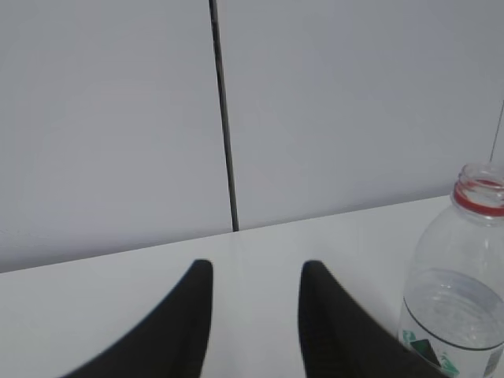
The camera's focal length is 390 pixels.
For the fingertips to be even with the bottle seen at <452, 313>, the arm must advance 0.08 metres.
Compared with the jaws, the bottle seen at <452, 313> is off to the right.
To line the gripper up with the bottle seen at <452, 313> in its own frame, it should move 0.11 metres right and 0.08 metres down.
